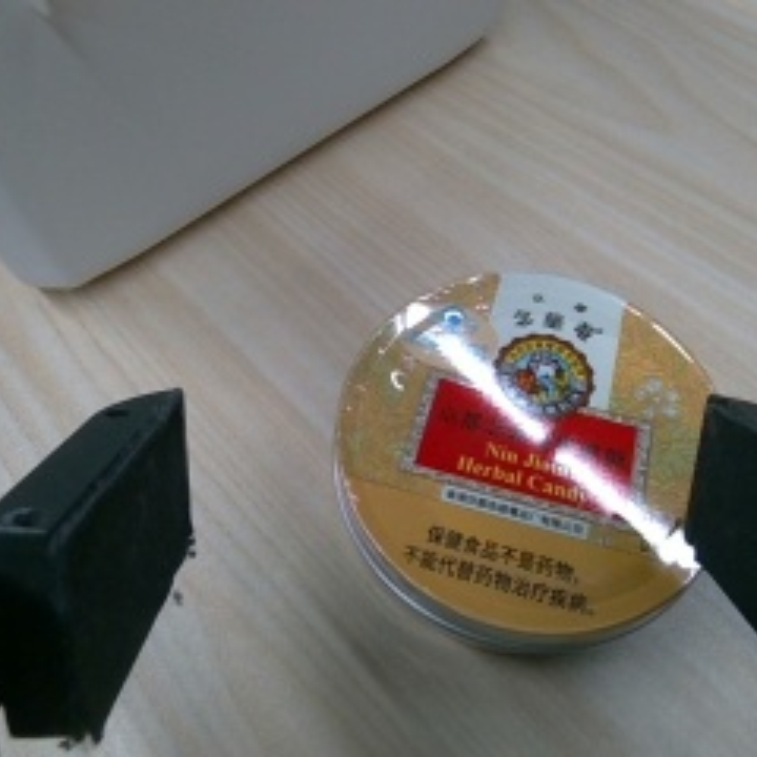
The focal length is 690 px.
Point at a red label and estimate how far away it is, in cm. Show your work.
Location: (559, 462)
Edge pixels: (422, 422), (634, 473)
Size in pixels = √((634 - 422)² + (473 - 422)²) = 218 px
Actual size ≈ 3.8 cm
Distance = focal length · actual size / size in pixels = 690 · 3.8 / 218 = 12.0 cm
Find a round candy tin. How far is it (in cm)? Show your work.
Location: (522, 402)
Edge pixels: (505, 647), (531, 276)
Size in pixels = √((531 - 505)² + (647 - 276)²) = 372 px
Actual size ≈ 7.0 cm
Distance = focal length · actual size / size in pixels = 690 · 7.0 / 372 = 13.0 cm
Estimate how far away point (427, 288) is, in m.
0.17
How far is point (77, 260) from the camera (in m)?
0.15
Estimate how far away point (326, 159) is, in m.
0.19
